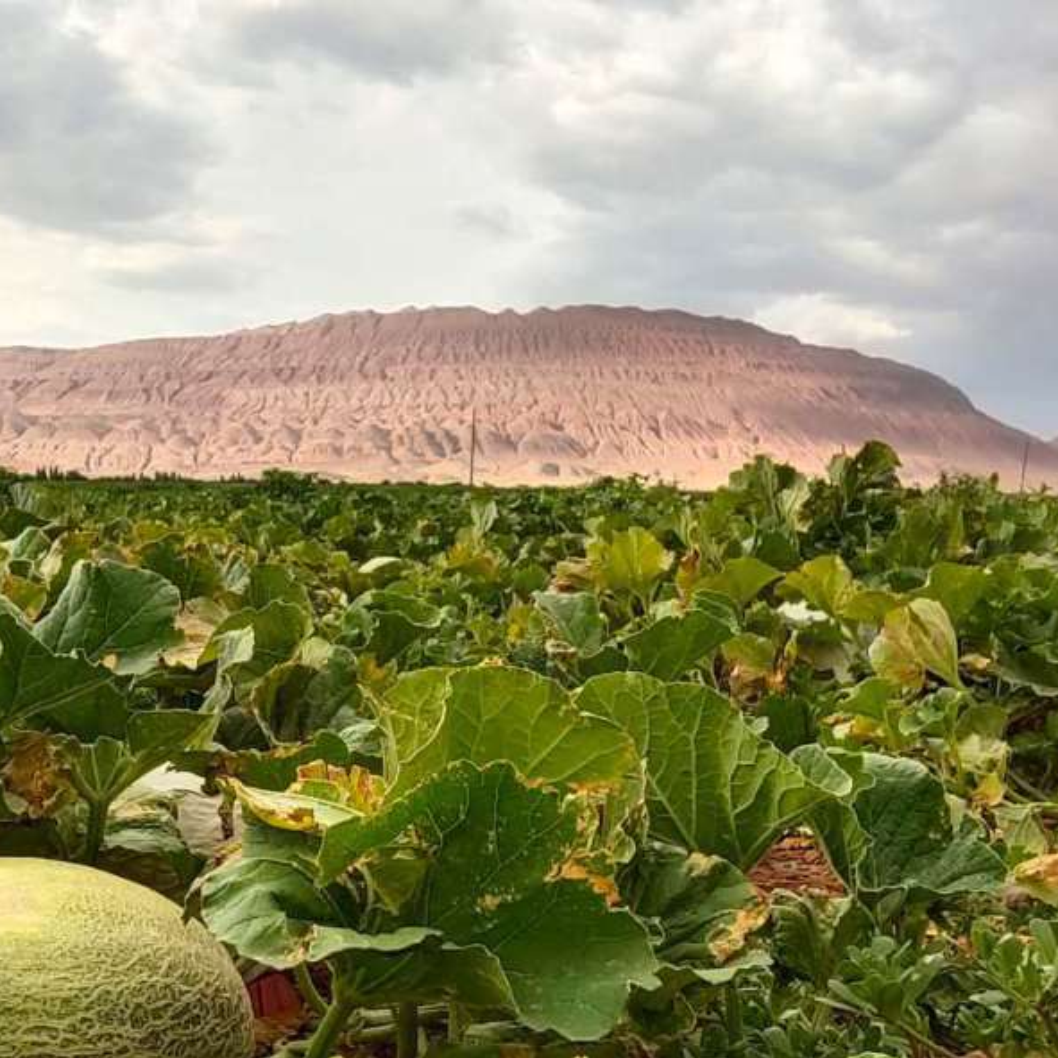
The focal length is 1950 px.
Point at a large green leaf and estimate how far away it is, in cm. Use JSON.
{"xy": [505, 895], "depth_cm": 80.5}
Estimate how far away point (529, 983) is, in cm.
81.1
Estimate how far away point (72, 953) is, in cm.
95.3
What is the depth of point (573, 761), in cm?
84.1
